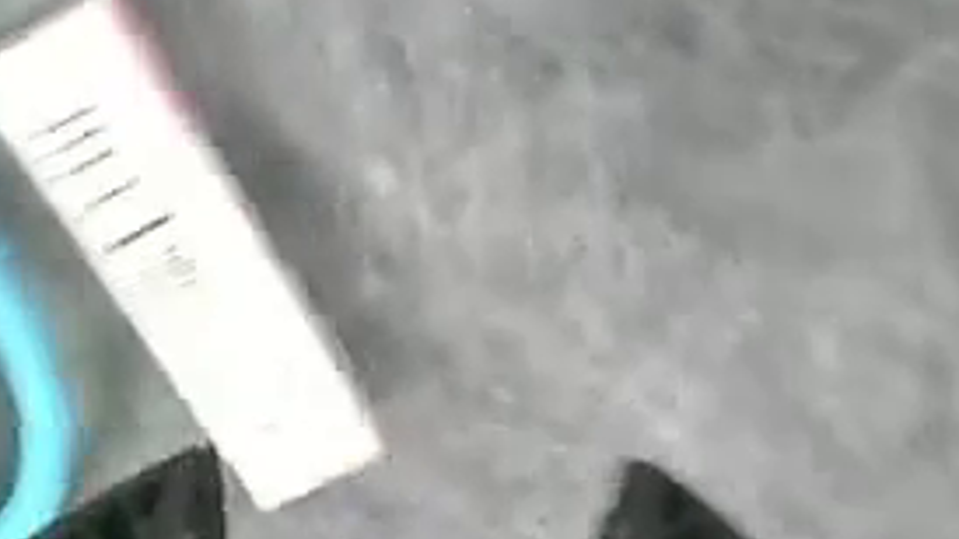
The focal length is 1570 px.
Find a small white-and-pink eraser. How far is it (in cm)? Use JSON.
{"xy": [173, 264], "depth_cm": 18.1}
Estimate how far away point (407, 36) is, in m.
0.181
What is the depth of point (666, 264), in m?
0.189
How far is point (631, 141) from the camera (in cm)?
18.5
